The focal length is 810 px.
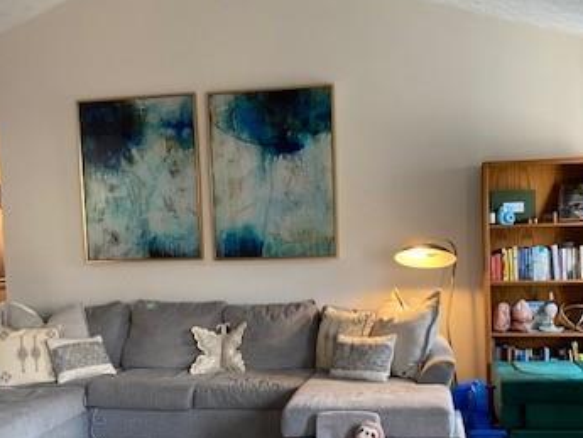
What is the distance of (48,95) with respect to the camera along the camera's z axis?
20.5ft

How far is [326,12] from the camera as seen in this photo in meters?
5.81

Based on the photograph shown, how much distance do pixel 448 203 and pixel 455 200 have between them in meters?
0.05

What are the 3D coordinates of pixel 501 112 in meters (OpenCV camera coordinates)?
(1.43, -0.72, 5.63)

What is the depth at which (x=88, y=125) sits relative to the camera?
6.16m

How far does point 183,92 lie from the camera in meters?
6.03

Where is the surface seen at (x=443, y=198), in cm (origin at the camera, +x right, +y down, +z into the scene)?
(105, -14, 567)

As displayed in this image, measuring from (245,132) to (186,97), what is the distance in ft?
1.71

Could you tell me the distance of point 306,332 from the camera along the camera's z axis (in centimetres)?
550

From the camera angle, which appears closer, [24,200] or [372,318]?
[372,318]

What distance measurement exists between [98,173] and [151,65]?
2.93 feet

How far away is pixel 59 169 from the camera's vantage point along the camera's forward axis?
20.5ft

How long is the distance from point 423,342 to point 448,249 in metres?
0.89

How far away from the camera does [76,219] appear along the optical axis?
20.4 ft

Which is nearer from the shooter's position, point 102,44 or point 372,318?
point 372,318

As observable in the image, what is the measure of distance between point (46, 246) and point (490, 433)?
3.58 metres

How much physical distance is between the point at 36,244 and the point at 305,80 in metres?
2.43

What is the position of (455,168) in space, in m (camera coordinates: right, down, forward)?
(1.13, -0.34, 5.66)

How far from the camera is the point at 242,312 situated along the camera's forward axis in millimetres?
5681

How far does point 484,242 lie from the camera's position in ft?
17.6
